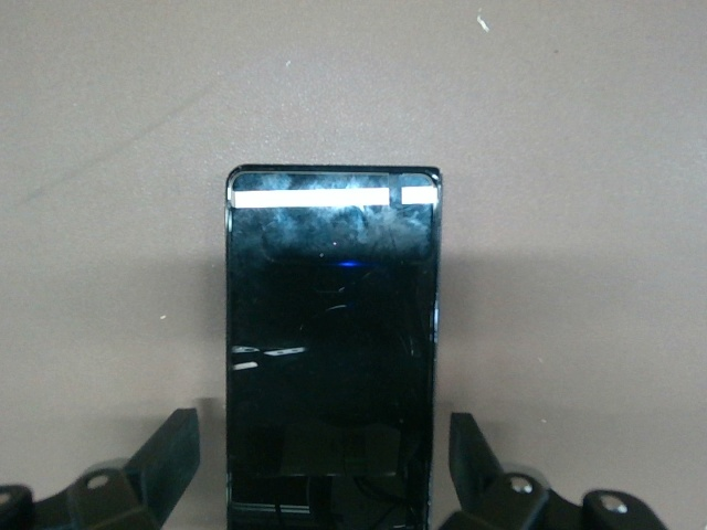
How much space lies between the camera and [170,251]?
14.9cm

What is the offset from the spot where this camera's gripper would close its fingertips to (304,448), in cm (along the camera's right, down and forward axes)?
(-0.7, 0.2, -1.9)

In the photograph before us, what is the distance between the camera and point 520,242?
148mm

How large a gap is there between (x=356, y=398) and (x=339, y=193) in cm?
6.8

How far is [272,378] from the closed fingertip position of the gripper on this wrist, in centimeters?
3.6

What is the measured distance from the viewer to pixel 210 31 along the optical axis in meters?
0.14

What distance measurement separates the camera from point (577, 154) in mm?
146

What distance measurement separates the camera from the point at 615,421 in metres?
0.15

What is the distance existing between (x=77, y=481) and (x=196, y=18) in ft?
0.47

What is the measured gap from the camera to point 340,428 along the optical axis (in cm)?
14.4

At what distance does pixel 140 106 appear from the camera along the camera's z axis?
14.5 centimetres

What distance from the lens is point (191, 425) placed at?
143 mm

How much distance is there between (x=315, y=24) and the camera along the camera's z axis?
0.14 m

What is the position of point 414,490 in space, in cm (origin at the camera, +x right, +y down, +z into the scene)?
(2.0, 7.7, 14.7)

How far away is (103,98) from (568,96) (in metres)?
0.16

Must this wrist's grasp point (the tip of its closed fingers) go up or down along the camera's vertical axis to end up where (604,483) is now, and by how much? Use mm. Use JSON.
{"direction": "down", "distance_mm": 20}

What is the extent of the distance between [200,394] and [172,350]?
1.9 cm

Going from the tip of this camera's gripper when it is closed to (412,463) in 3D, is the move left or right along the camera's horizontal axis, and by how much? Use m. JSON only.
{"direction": "right", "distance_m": 0.030}

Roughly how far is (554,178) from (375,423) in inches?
4.09

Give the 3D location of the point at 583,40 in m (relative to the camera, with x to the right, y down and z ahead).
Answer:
(0.077, -0.076, 0.142)

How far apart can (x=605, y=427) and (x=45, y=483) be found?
20.6 centimetres

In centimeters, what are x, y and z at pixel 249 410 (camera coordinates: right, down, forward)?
(-3.6, 4.8, 14.3)
